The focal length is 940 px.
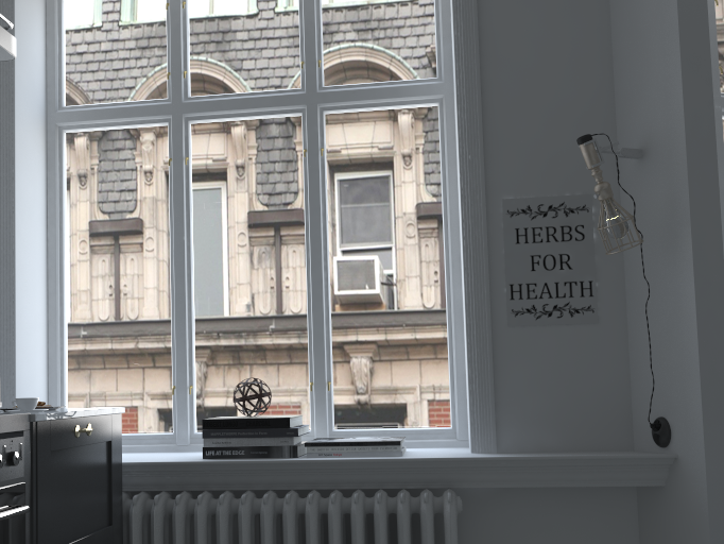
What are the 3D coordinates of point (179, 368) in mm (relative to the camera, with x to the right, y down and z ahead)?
(-743, 392, 3793)

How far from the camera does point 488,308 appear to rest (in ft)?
11.1

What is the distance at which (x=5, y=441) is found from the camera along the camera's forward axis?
7.69 ft

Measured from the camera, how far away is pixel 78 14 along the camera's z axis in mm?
4051

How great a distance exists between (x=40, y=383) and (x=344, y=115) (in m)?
1.66

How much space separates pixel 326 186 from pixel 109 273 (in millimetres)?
982

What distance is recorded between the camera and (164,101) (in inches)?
155

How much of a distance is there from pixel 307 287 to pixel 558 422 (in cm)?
112

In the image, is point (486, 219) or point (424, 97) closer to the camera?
point (486, 219)

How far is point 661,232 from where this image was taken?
321 cm

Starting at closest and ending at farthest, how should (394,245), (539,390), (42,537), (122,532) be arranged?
(42,537), (122,532), (539,390), (394,245)

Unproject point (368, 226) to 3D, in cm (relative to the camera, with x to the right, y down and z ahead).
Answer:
(3, -18, 383)

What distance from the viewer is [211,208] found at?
390 cm

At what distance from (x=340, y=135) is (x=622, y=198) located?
1.16 m

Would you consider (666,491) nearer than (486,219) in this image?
Yes

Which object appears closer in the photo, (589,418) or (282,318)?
(589,418)

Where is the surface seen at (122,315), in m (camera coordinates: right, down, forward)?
(-1.00, 0.18, 3.88)

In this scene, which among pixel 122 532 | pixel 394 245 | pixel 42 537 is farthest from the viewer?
pixel 394 245

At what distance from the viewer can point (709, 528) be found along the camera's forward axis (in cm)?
299

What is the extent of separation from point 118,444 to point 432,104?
1824 millimetres

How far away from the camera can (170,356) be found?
12.6 ft

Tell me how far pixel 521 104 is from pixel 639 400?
1.12 m

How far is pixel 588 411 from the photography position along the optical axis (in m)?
3.33
